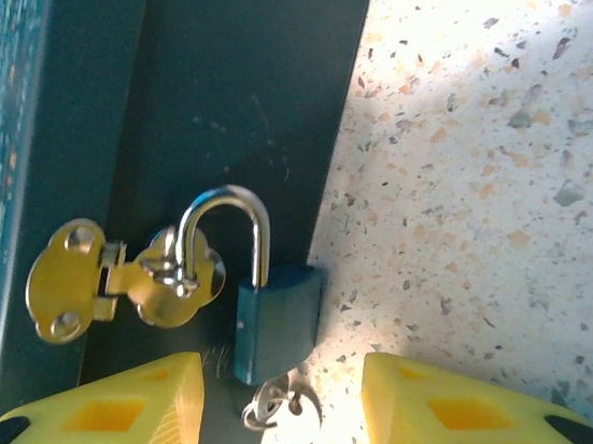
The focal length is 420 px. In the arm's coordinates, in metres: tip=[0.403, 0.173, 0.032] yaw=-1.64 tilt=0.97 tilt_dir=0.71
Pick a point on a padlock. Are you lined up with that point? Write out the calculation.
Padlock: pixel (277, 321)
Where the gripper would land if it went straight down: (345, 361)
Gap right in the picture ≈ -0.006 m
Gap up in the picture ≈ 0.011 m
Picture right, in the arm's axes = (cos(yaw), sin(yaw)) = (cos(-1.64), sin(-1.64)) = (-0.069, -0.998)
Picture up, in the arm's axes = (-sin(yaw), cos(yaw)) = (0.998, -0.069)
Move = gap right × picture right + gap up × picture up = -0.006 × (-0.069, -0.998) + 0.011 × (0.998, -0.069) = (0.011, 0.005) m
Target = tip + move = (0.403, 0.173) + (0.011, 0.005) = (0.414, 0.178) m
Length of the move = √(0.011² + 0.005²) = 0.012 m
Lined up (within 0.02 m)? 0.012 < 0.02, so yes
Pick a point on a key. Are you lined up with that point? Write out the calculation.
Key: pixel (277, 402)
Where the gripper would land if it went straight down: (345, 361)
Gap right in the picture ≈ -0.024 m
Gap up in the picture ≈ -0.014 m
Picture right, in the arm's axes = (cos(yaw), sin(yaw)) = (cos(-1.64), sin(-1.64)) = (-0.069, -0.998)
Picture up, in the arm's axes = (-sin(yaw), cos(yaw)) = (0.998, -0.069)
Move = gap right × picture right + gap up × picture up = -0.024 × (-0.069, -0.998) + (-0.014) × (0.998, -0.069) = (-0.012, 0.025) m
Target = tip + move = (0.403, 0.173) + (-0.012, 0.025) = (0.391, 0.198) m
Length of the move = √((-0.012)² + 0.025²) = 0.028 m
Lined up (within 0.02 m)? 0.028 ≥ 0.02, so no
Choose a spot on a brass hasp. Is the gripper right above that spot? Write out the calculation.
Brass hasp: pixel (124, 278)
Where the gripper would land if it went straight down: (345, 361)
Gap right in the picture ≈ -0.008 m
Gap up in the picture ≈ 0.020 m
Picture right, in the arm's axes = (cos(yaw), sin(yaw)) = (cos(-1.64), sin(-1.64)) = (-0.069, -0.998)
Picture up, in the arm's axes = (-sin(yaw), cos(yaw)) = (0.998, -0.069)
Move = gap right × picture right + gap up × picture up = -0.008 × (-0.069, -0.998) + 0.020 × (0.998, -0.069) = (0.021, 0.007) m
Target = tip + move = (0.403, 0.173) + (0.021, 0.007) = (0.424, 0.180) m
Length of the move = √(0.021² + 0.007²) = 0.022 m
Lined up (within 0.02 m)? 0.022 ≥ 0.02, so no
